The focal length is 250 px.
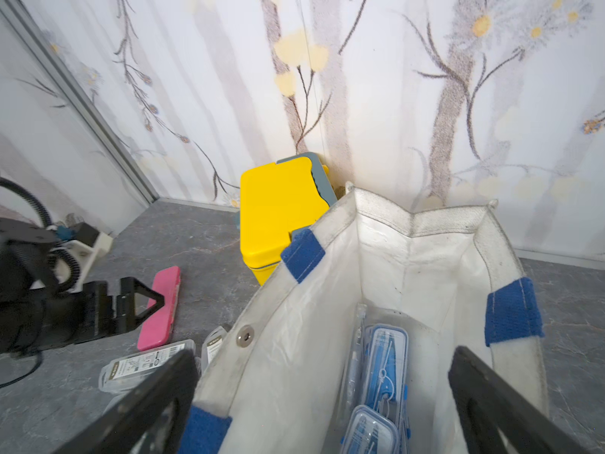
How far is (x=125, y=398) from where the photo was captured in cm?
7.9

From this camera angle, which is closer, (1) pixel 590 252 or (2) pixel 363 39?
(2) pixel 363 39

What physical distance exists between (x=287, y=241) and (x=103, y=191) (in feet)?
2.152

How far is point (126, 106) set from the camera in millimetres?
632

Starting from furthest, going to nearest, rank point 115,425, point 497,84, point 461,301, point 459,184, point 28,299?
point 459,184 → point 497,84 → point 28,299 → point 461,301 → point 115,425

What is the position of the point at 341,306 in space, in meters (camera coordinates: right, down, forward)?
(0.048, 0.088, 0.306)

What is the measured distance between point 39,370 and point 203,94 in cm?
56.7

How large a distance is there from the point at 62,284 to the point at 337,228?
317 mm

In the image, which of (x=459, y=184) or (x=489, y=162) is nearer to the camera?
(x=489, y=162)

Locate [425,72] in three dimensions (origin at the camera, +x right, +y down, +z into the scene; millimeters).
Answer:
(168, -195, 332)

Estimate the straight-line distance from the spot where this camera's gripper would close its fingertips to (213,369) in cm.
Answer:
11.4

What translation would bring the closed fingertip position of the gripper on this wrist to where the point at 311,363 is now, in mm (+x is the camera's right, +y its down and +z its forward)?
(4, 82, 169)

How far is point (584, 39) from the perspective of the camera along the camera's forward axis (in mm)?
248

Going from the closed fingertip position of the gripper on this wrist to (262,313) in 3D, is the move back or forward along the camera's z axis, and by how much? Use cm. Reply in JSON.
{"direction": "forward", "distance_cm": 11.4}

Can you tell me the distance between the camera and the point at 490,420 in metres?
0.075

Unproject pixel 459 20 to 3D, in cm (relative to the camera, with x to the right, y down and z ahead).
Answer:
(18.7, -22.8, 28.5)

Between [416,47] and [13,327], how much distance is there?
52.7cm

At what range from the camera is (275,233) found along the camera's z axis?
37.9cm

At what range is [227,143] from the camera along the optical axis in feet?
1.899

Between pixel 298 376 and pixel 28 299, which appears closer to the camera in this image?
pixel 298 376

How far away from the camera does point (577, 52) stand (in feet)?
0.838

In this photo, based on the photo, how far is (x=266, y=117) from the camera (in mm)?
493

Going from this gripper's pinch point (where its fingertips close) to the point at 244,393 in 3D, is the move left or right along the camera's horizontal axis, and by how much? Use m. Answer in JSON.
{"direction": "left", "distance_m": 0.048}

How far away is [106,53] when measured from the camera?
54.9cm

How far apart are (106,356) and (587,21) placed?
80.5cm

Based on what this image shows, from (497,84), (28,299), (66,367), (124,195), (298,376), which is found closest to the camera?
(298,376)

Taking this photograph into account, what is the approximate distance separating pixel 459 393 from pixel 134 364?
1.566 feet
